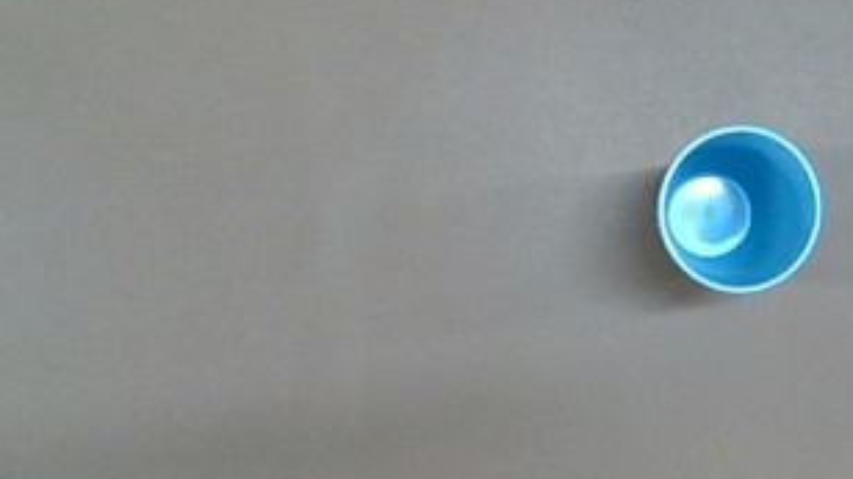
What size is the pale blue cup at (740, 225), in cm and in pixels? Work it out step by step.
True size ≈ 8.5 cm
Endpoints: (740, 125), (740, 292)
Size in the image = 292 - 125 = 167 px
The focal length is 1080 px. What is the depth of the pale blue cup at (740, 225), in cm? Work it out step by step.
Distance from the camera = focal length · true size / size in the image = 1080 · 8.5 / 167 = 55.0 cm
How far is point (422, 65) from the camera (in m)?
0.604
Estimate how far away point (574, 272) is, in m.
0.620
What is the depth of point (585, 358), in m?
0.627
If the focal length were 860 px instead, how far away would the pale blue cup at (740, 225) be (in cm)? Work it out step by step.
Distance from the camera = focal length · true size / size in the image = 860 · 8.5 / 167 = 43.8 cm
